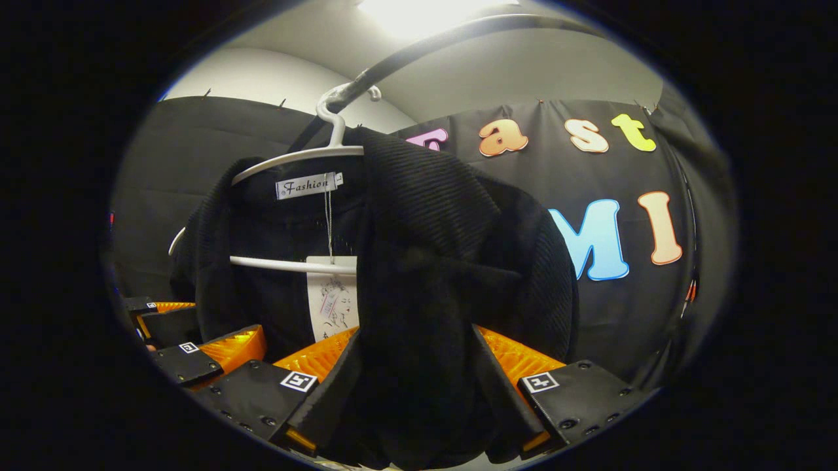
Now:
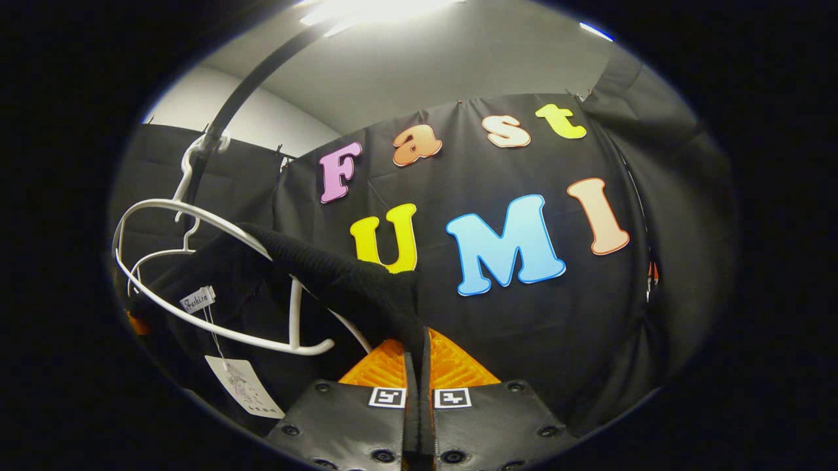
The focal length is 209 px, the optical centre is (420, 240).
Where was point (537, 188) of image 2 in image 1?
[613, 193]
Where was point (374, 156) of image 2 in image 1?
[460, 144]
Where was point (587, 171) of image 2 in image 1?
[655, 184]
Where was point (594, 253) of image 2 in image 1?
[653, 262]
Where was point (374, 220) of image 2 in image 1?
hidden
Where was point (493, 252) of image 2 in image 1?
[569, 247]
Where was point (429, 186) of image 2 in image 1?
[514, 178]
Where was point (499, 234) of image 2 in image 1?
[576, 231]
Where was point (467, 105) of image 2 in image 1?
[548, 105]
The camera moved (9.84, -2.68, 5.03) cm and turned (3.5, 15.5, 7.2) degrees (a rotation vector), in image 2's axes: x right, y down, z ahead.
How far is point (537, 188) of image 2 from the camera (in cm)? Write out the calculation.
Match in image 1: (613, 193)
Lens distortion: too large to triangulate
Depth ≈ 60.2 cm
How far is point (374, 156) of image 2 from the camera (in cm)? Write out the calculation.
Match in image 1: (460, 144)
Lens distortion: too large to triangulate
Depth ≈ 89.5 cm
